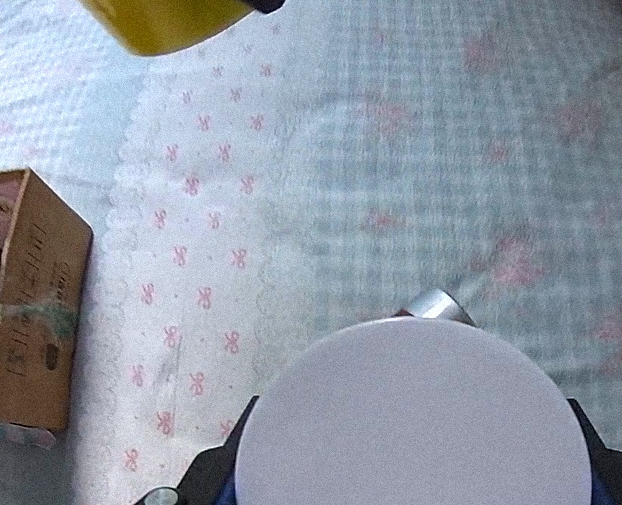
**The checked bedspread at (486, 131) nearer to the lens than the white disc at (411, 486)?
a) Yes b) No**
b) No

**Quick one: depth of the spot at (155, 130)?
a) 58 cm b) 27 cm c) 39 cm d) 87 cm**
c) 39 cm

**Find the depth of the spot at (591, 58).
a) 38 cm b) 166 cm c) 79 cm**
a) 38 cm

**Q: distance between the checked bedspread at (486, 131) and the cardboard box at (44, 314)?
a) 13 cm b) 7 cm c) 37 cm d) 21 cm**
c) 37 cm

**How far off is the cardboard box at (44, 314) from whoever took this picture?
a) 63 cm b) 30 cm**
b) 30 cm

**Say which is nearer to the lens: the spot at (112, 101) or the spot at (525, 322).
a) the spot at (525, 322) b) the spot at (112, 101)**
a) the spot at (525, 322)

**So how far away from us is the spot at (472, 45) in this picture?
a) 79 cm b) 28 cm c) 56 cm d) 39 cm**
d) 39 cm

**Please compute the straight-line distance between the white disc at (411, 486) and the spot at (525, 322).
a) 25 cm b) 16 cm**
a) 25 cm

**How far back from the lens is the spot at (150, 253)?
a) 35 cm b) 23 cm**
a) 35 cm

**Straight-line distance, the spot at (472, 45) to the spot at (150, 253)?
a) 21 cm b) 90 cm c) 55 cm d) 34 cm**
d) 34 cm

